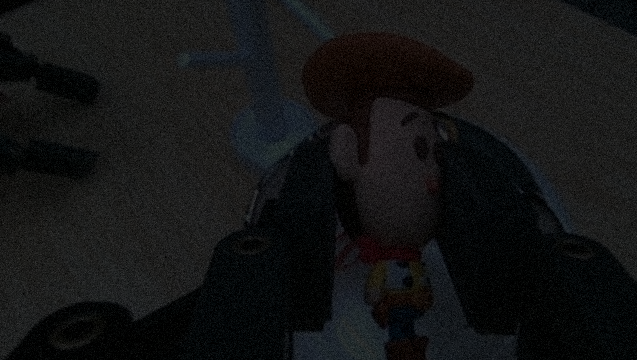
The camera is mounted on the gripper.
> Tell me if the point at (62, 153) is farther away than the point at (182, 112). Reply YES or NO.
NO.
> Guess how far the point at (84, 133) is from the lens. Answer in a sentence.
From the viewpoint of this photo, the point at (84, 133) is 13.4 inches away.
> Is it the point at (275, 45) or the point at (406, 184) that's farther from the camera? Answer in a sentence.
Between the point at (406, 184) and the point at (275, 45), the one that lies farther from the camera is the point at (275, 45).
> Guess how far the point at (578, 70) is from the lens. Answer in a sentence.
The point at (578, 70) has a depth from the camera of 13.1 inches.
